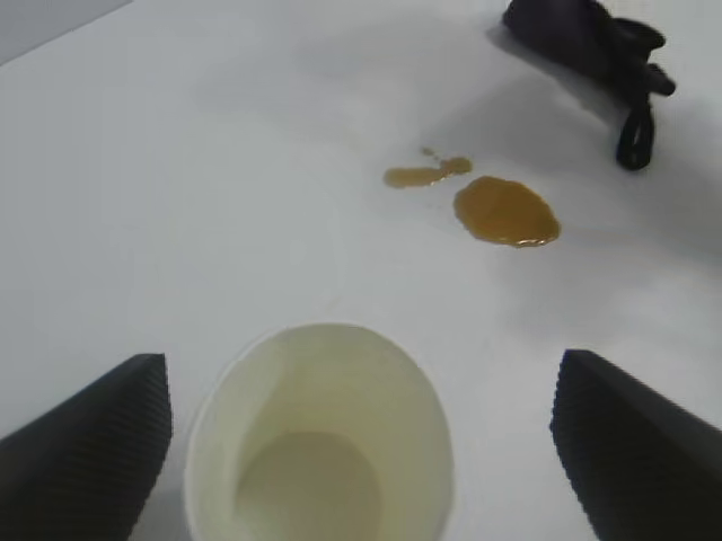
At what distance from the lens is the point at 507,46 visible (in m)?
0.41

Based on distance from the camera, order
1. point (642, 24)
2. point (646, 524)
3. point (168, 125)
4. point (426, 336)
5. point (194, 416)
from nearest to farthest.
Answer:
point (646, 524)
point (194, 416)
point (426, 336)
point (168, 125)
point (642, 24)

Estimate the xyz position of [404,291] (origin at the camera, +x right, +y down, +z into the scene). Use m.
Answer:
(0.018, 0.018, 0.288)

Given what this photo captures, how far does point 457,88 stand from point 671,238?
157 mm

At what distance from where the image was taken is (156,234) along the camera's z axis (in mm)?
291

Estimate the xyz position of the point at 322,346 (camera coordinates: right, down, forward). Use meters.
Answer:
(-0.015, 0.030, 0.192)

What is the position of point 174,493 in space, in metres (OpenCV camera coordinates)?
(-0.075, 0.092, 0.226)

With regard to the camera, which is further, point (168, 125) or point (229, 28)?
point (229, 28)

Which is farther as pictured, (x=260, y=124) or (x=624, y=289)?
(x=260, y=124)

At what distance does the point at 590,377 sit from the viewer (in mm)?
106

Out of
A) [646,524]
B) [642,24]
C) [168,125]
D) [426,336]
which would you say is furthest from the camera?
[642,24]

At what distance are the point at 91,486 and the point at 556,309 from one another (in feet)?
0.80

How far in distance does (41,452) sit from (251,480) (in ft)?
0.50

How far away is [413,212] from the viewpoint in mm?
317

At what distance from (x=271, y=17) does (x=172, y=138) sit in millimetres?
126

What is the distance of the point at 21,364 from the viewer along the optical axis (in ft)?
0.81

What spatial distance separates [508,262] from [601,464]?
208 mm

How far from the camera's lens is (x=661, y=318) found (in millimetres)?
296

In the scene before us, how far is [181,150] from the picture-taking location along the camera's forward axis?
32.4cm

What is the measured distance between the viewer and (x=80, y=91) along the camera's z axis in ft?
1.11

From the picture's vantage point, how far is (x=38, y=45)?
34.8 cm

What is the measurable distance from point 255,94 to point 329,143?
0.194 feet
